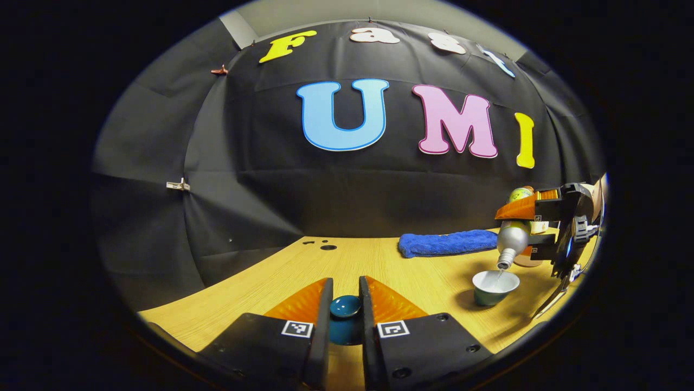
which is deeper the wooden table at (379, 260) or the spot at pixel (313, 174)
The spot at pixel (313, 174), I'd say.

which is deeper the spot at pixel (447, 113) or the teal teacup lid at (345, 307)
The spot at pixel (447, 113), I'd say.

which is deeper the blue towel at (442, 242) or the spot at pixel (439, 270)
The blue towel at (442, 242), I'd say.

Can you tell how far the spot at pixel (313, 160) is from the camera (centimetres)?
The camera is 59.0 cm from the spot at pixel (313, 160).

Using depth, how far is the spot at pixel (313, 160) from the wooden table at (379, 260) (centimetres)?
Estimated: 43.1 cm.

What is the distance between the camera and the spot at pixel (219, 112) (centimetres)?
Depth: 46.8 cm.

